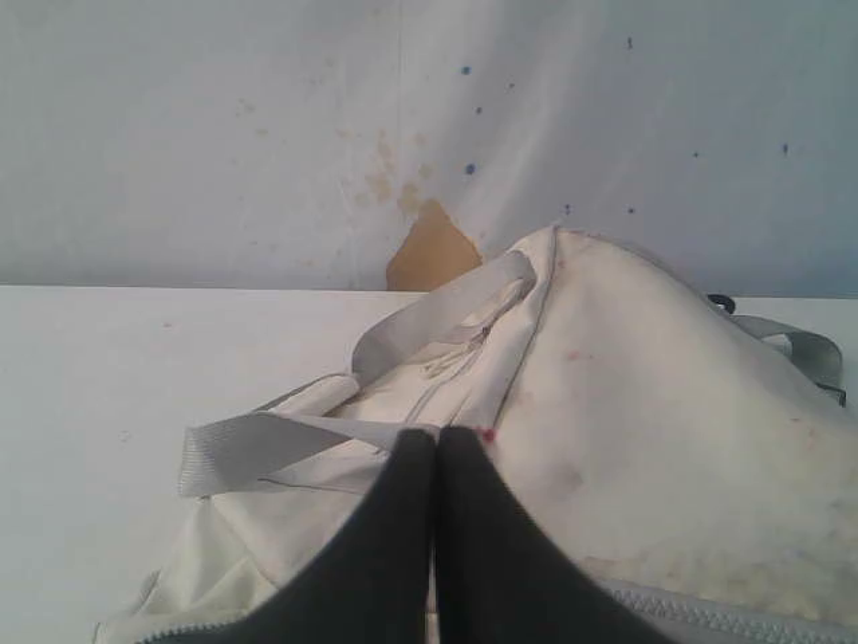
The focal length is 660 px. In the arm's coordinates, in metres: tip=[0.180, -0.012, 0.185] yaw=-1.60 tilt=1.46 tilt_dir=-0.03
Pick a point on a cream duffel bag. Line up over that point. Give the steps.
Cream duffel bag: at (644, 416)
Spot straight below the gripper: below the image
Error right in the image ≈ 0.120 m
Error up in the image ≈ 0.204 m
Image right, in the arm's axes = (cos(yaw), sin(yaw)) = (cos(-1.60), sin(-1.60)) = (-0.029, -1.000)
Image up, in the arm's axes = (-sin(yaw), cos(yaw)) = (1.000, -0.029)
Move = error right × image right + error up × image up = 0.120 × (-0.029, -1.000) + 0.204 × (1.000, -0.029) = (0.201, -0.126) m
New position = tip + move = (0.180, -0.012) + (0.201, -0.126) = (0.381, -0.138) m
Length of the move = √(0.201² + (-0.126)²) = 0.237 m
Already lined up (within 0.02 m)? 0.237 ≥ 0.02, so no
